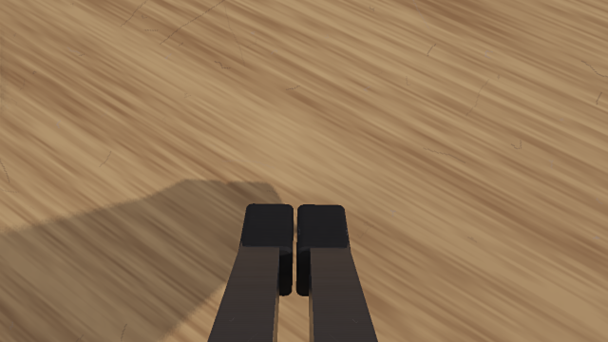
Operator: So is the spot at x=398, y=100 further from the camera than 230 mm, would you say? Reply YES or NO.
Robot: NO
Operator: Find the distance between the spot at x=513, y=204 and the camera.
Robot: 11.4 cm
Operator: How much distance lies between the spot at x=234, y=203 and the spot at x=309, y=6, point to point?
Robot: 5.7 cm
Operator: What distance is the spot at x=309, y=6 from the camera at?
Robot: 14.0 cm
